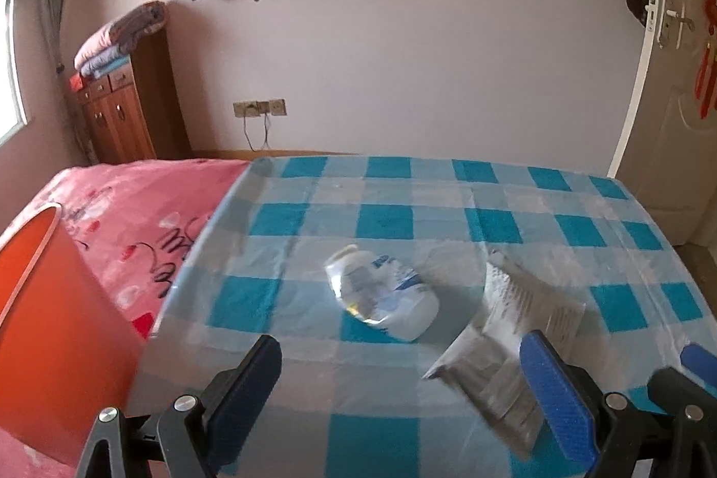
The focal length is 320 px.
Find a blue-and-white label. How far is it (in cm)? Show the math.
Location: (381, 292)
Opposite edges: (327, 260), (433, 321)
Size in pixels = √((433 - 327)² + (321 - 260)²) = 122 px
Actual size ≈ 9.6 cm
Distance from the camera = focal length × actual size / size in pixels = 320 × 9.6 / 122 = 25.2 cm
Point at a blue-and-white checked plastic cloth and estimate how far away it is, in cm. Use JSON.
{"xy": [374, 449], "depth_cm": 16.4}
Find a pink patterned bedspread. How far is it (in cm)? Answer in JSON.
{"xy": [143, 218], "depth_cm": 49.3}
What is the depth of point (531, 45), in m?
1.028
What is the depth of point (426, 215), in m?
0.330
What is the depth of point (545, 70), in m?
1.090
